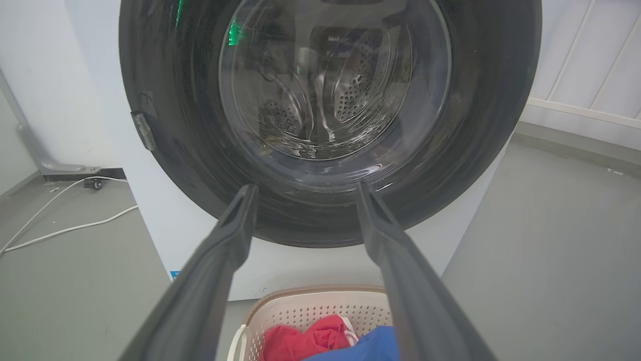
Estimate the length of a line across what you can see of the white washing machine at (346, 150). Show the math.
Real span ~ 54.0 cm
Edges: (115, 150), (504, 150)
Span in the image = 504 - 115 = 389 px
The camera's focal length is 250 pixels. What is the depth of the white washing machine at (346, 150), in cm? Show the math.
Distance = focal length * real span / span in the image = 250 * 54.0 / 389 = 34.7 cm
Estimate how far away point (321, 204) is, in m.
0.390
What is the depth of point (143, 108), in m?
0.270
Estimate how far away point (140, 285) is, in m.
0.592
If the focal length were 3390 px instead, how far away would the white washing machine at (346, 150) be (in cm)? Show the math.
Distance = focal length * real span / span in the image = 3390 * 54.0 / 389 = 470.6 cm
